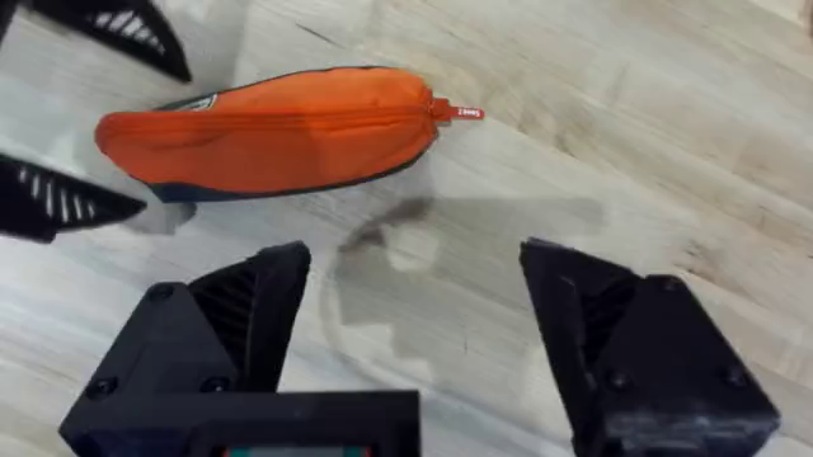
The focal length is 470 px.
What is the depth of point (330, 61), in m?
0.380
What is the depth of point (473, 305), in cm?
38.7
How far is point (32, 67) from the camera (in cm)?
37.3
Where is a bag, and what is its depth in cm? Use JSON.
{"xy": [323, 128], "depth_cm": 30.0}
